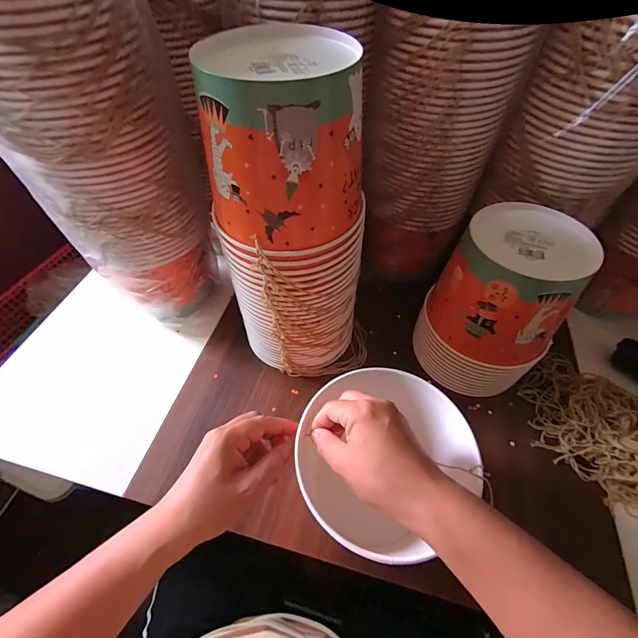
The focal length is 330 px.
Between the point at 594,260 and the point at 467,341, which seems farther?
the point at 467,341

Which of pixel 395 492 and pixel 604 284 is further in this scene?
pixel 604 284

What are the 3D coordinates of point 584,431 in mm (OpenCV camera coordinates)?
(329, 140, 413)

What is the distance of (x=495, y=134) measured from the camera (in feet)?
1.342

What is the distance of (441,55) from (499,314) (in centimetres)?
26.9

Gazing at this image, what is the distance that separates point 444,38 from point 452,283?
0.797 feet

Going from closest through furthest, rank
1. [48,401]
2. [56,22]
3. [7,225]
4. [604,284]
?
[56,22], [604,284], [48,401], [7,225]

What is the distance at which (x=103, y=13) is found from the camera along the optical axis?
0.274m

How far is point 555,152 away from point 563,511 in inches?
16.19

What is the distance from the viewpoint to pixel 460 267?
14.94 inches

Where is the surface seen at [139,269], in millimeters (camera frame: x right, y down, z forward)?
(-240, -66, 444)

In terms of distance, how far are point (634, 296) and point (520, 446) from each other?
297mm

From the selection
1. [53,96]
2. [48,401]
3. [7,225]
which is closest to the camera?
[53,96]

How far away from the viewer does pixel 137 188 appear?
377mm

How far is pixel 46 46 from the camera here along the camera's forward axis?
0.869ft

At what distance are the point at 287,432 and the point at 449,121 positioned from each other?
1.244ft

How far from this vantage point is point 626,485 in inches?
15.65

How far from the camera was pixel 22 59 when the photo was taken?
266mm

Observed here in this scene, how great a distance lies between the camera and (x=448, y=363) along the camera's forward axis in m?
0.453

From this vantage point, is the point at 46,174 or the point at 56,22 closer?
the point at 56,22

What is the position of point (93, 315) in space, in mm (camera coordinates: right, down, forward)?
(-426, -6, 628)

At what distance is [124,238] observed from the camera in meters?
0.406

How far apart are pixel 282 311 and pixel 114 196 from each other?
0.226m
